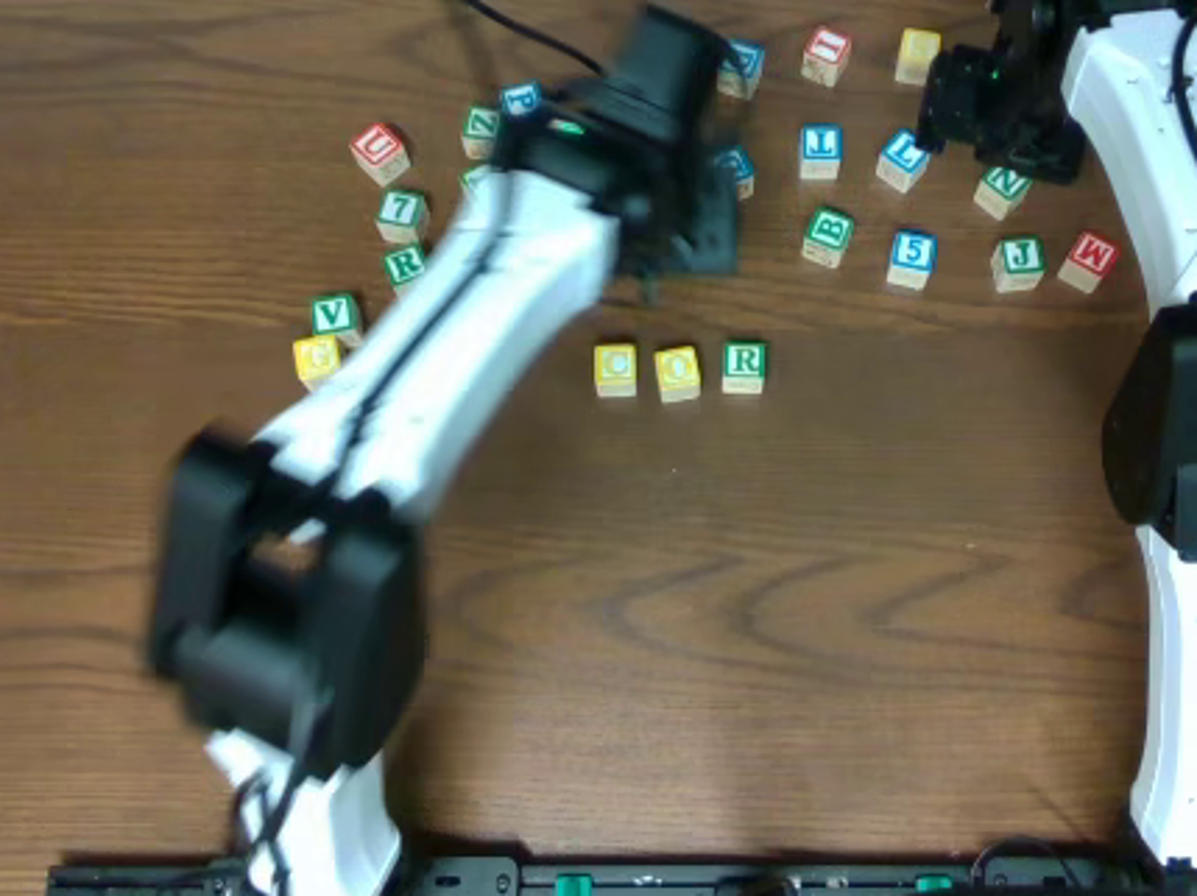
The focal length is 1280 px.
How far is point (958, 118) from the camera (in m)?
0.84
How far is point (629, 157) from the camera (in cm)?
57.6
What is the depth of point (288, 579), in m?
0.50
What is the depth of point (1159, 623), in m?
0.66
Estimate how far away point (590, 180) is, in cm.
56.4
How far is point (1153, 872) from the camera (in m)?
0.69
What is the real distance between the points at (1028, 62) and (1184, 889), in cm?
45.5
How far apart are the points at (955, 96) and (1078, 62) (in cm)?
18.5
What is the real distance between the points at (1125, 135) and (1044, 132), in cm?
18.5
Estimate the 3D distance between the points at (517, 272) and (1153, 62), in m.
0.34
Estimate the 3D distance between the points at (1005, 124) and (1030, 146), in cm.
3.8
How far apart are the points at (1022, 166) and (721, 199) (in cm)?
23.5
